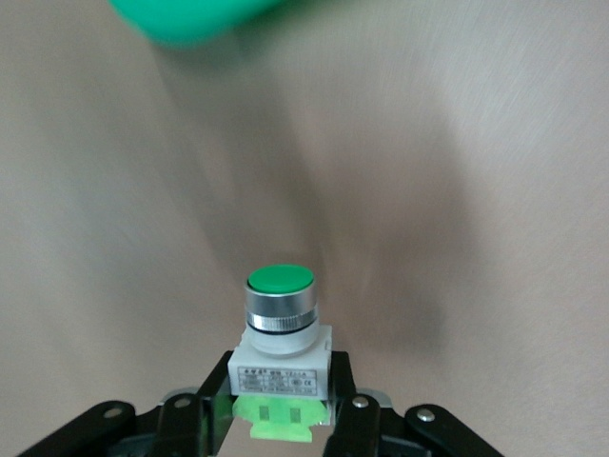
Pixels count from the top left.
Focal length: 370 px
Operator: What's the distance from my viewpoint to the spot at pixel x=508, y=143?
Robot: Roughly 5.5 inches
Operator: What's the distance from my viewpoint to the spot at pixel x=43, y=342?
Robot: Roughly 9.9 inches
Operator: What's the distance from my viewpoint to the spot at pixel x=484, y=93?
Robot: Roughly 5.4 inches
